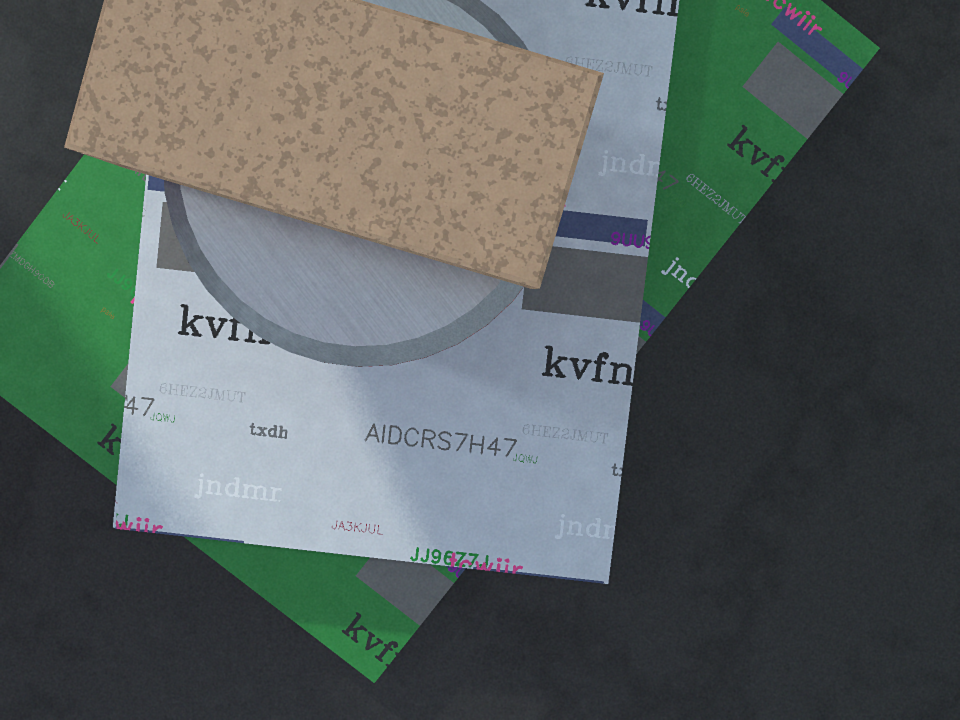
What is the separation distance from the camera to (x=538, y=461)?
0.321m

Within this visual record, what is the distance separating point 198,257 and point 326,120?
48 millimetres

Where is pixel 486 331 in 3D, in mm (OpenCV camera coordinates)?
(2, -8, 319)

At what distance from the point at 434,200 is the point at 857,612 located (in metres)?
0.233

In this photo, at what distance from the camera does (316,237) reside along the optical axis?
0.207 meters

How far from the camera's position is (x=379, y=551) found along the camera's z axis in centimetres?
32.2

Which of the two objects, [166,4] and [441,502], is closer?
[166,4]

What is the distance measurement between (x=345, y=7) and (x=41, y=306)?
0.638 feet

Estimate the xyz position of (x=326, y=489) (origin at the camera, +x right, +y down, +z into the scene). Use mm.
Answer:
(-43, 36, 321)

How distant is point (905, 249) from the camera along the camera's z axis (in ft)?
1.116

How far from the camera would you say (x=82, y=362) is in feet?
1.092

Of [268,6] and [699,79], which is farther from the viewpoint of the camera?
[699,79]

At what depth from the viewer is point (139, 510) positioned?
1.056 feet

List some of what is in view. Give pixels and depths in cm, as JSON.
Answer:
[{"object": "box", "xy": [344, 122], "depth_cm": 17.5}]

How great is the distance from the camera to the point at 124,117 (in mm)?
175

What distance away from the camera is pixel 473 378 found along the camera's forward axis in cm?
31.9

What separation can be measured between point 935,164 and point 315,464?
0.661ft

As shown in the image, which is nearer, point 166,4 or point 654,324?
point 166,4
